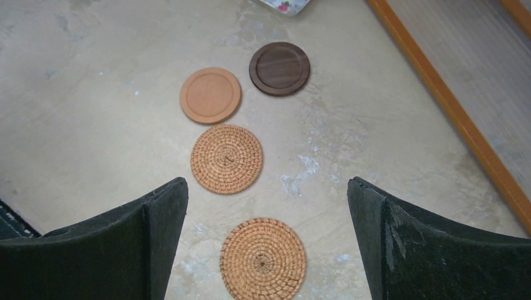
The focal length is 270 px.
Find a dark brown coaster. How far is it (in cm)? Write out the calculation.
Pixel: (279, 67)
Opposite edges: (249, 69), (310, 69)
Apparent size = 310 - 249 = 61 px
True size: about 8.9 cm
Distance = focal length * true size / apparent size = 270 * 8.9 / 61 = 39.4 cm
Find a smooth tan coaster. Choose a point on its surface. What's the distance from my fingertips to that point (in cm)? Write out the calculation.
Where the fingertips would meet: pixel (267, 182), depth: about 15.0 cm
Smooth tan coaster: pixel (211, 90), depth: about 39.8 cm
Ahead = object depth - fingertip depth = 39.8 - 15.0 = 24.8 cm
Right of the fingertips: about -8.5 cm
Down from the fingertips: about -10.9 cm
Total distance = sqrt(ahead^2 + right^2 + down^2) = sqrt(24.8^2 + (-8.5)^2 + (-10.9)^2) = 28.4 cm
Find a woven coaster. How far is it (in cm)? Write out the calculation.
Pixel: (262, 260)
Opposite edges: (220, 259), (305, 258)
Apparent size = sqrt((305 - 220)^2 + (259 - 258)^2) = 85 px
True size: about 10.6 cm
Distance = focal length * true size / apparent size = 270 * 10.6 / 85 = 33.7 cm
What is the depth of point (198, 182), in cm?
36.8
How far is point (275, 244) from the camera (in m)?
0.343
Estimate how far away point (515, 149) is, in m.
0.356
